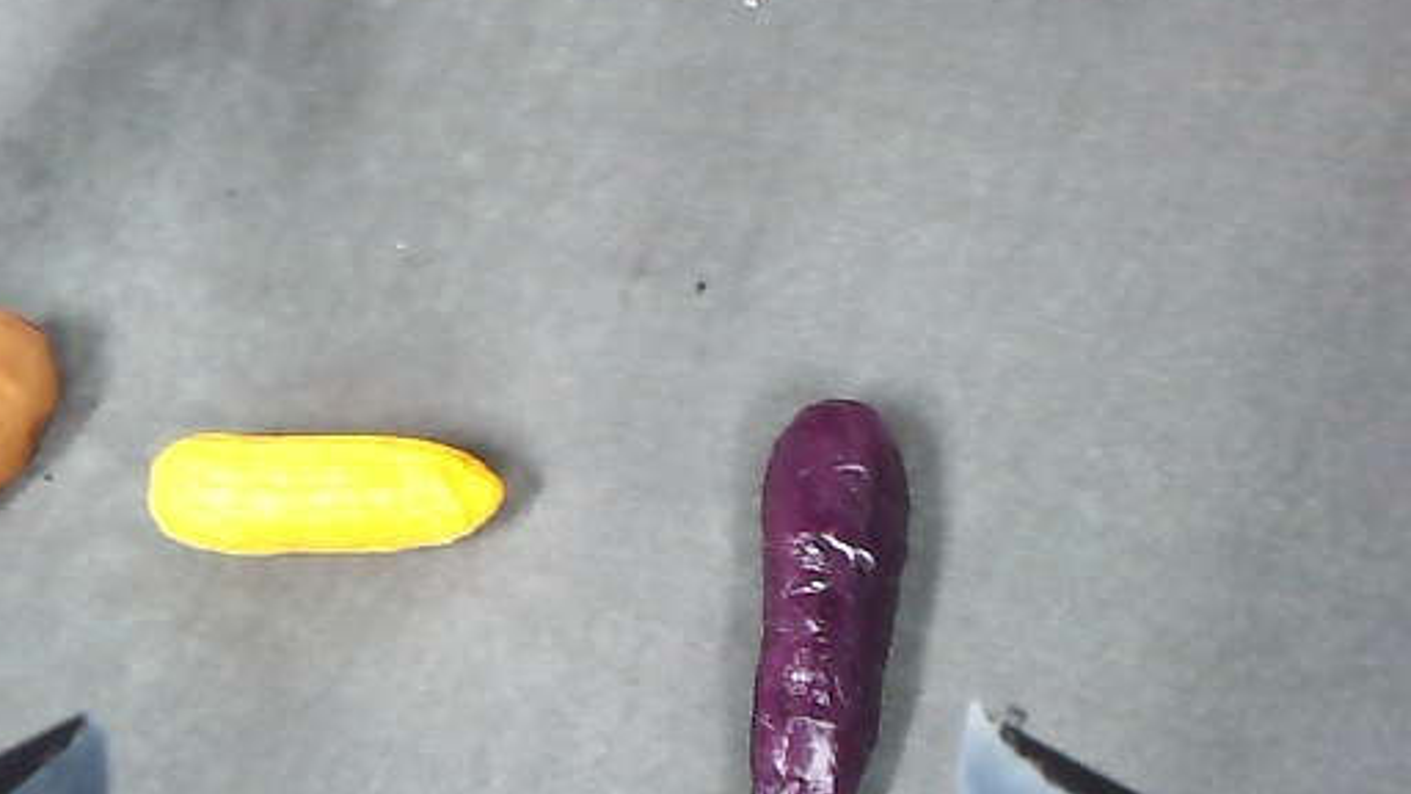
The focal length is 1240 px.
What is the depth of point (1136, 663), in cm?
35.0
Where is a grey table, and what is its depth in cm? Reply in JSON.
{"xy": [558, 177], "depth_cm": 46.9}
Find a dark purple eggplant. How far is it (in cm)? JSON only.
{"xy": [822, 652], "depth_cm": 34.6}
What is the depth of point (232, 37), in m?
0.55
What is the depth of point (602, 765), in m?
0.40
